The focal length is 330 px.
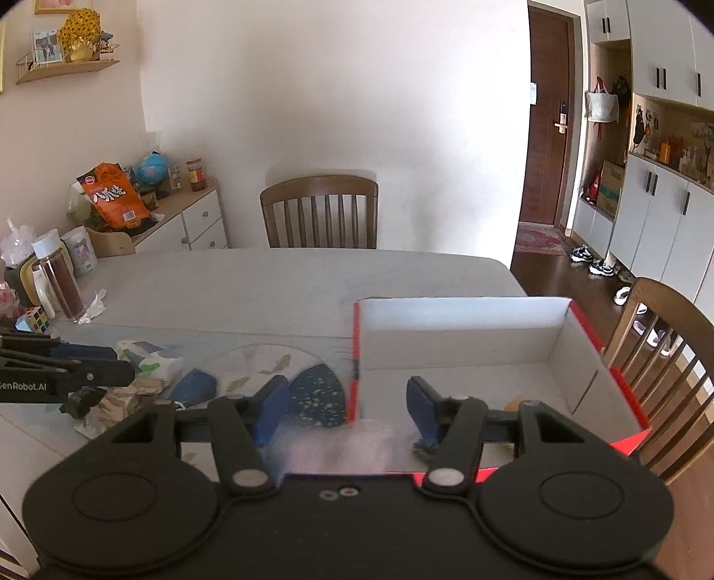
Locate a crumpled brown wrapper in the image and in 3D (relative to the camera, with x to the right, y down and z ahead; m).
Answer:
(121, 402), at (-0.276, 0.118, 0.318)

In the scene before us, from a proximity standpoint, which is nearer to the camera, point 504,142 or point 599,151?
point 504,142

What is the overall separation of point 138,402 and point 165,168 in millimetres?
1263

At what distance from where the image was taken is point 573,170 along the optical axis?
2.321m

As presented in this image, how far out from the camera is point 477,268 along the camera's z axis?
642 millimetres

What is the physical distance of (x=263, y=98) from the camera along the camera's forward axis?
109.4 centimetres

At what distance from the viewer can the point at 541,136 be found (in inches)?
91.94

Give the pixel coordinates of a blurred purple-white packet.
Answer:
[344,451]

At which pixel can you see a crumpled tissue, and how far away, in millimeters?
[94,304], 578 millimeters

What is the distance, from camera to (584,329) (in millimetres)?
318

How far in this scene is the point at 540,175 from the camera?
254.0 cm

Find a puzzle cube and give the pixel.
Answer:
[34,319]

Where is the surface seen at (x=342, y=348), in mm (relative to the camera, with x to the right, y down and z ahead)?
(-10, 62, 474)

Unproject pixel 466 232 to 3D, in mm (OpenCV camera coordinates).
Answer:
(494, -309, 1333)

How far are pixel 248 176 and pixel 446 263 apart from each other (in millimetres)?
1003

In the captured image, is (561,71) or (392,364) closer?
(392,364)

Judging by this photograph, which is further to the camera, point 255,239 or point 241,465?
point 255,239

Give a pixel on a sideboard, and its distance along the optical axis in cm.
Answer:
(179, 223), 105.4 cm

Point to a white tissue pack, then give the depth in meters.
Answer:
[152,359], 0.396 meters

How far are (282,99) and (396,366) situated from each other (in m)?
1.152

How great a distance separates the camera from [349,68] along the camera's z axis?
1005mm

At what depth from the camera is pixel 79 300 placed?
0.554 m

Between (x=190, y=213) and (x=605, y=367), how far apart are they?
4.218 ft
